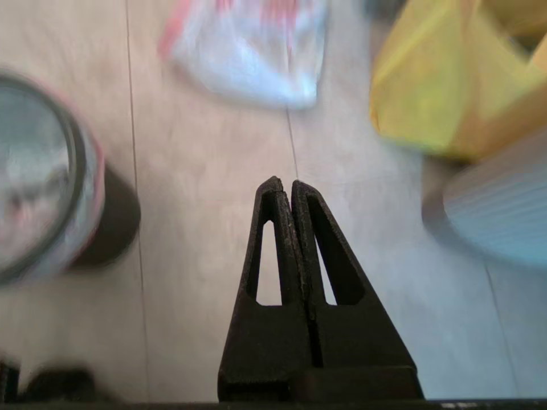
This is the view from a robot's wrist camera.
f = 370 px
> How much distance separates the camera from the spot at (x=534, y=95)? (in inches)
It's roughly 15.4 inches from the lens.
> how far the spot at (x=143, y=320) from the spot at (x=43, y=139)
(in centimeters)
The distance is about 33.8 centimeters.
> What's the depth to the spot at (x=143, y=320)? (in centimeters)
Approximately 62.2 centimeters.
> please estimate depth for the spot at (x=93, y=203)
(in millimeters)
Maybe 427 millimeters.
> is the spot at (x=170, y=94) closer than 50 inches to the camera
yes
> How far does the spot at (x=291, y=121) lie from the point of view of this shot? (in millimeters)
Depth: 699 millimeters.
